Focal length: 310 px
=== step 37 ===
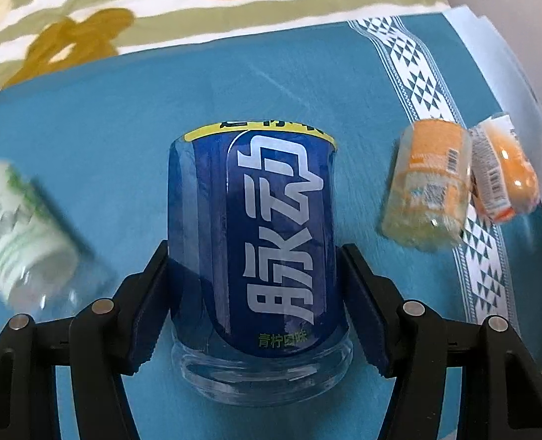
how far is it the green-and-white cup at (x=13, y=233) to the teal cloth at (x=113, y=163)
94 millimetres
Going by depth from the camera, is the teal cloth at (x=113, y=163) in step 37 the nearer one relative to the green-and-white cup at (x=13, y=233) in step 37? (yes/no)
No
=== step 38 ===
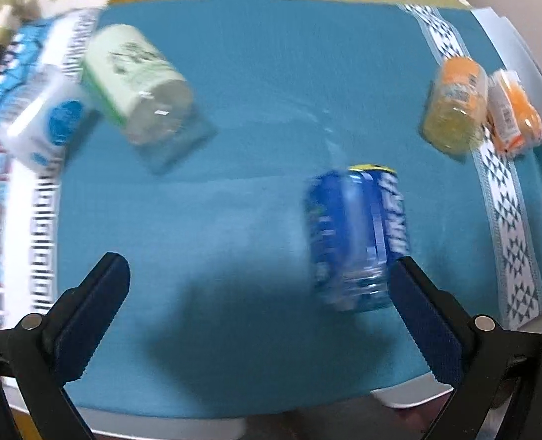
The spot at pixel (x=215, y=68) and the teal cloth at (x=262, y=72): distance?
43 millimetres
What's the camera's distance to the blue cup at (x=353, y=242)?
172 millimetres
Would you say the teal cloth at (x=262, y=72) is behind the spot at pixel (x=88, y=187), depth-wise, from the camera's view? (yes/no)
Yes
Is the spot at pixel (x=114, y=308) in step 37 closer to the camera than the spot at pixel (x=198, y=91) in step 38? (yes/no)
Yes
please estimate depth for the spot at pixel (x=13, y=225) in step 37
131 millimetres
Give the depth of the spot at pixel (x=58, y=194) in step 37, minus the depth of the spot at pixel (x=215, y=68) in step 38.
-59 millimetres
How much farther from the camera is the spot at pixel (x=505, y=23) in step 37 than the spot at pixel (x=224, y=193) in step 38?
260 millimetres
